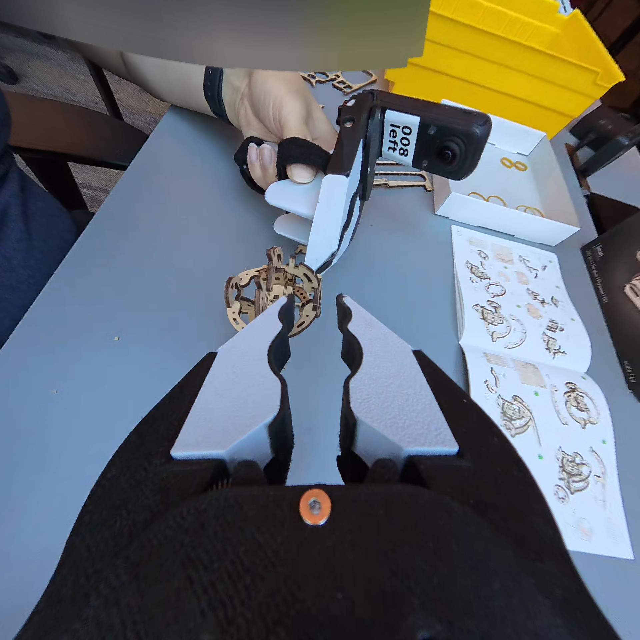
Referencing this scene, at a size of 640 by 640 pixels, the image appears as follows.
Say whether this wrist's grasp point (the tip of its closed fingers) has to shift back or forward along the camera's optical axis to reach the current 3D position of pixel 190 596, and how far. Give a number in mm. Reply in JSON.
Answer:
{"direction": "back", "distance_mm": 113}

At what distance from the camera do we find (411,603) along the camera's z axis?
0.130ft

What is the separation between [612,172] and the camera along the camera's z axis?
0.456 meters

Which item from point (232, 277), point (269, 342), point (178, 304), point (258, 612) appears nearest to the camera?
point (258, 612)

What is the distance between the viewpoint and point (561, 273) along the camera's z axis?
1.077ft

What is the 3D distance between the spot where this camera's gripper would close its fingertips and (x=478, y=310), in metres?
0.195

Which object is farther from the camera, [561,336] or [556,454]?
[561,336]

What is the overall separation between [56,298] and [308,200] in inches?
8.00

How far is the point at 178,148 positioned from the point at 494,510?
1.209 feet

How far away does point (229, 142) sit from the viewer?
0.303 metres

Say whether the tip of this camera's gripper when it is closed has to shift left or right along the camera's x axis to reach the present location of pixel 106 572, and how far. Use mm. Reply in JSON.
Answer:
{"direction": "left", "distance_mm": 32}

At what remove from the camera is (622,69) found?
2.166 metres

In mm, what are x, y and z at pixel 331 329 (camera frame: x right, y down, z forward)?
(10, 8, 239)

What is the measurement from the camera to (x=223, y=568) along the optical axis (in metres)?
0.043

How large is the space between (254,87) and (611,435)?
1.373ft

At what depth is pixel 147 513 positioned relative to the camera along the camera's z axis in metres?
0.053

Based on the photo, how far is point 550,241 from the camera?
13.26 inches

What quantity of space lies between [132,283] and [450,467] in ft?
0.818

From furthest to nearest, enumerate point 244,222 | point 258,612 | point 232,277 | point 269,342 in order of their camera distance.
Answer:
1. point 244,222
2. point 232,277
3. point 269,342
4. point 258,612

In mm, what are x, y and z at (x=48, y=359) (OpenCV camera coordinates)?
(-189, 27, 186)

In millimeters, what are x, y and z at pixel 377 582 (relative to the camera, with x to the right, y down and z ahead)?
(9, 41, 41)

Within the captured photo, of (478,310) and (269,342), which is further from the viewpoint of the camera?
(478,310)

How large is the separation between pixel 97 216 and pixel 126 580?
0.286m

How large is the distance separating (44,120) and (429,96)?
0.528m

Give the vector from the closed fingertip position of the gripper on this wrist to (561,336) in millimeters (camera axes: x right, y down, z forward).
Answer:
(247, 30, 120)

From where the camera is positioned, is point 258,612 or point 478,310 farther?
point 478,310

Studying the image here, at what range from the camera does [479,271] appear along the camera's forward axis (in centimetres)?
29.8
